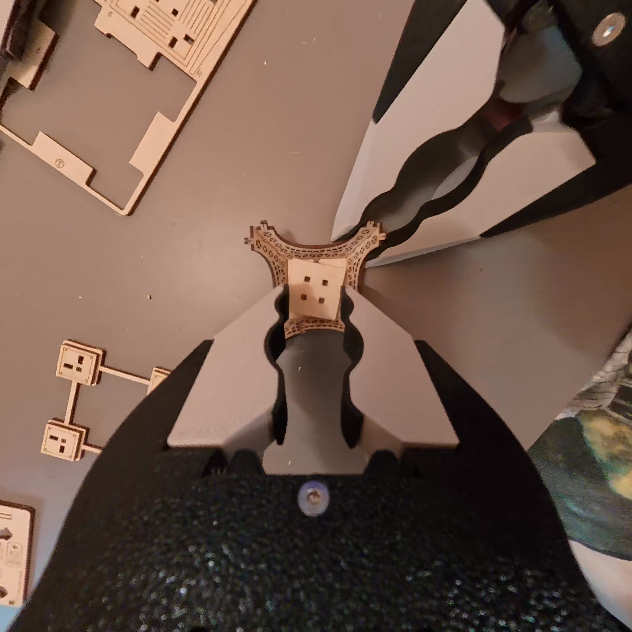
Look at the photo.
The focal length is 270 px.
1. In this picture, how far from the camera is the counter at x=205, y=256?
16.7 cm
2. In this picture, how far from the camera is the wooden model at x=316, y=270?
15.6 cm
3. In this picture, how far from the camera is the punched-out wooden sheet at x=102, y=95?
15.1 cm
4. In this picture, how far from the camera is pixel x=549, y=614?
3.8 cm
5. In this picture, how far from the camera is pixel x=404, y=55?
8.9 cm
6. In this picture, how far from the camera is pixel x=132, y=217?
16.3 cm
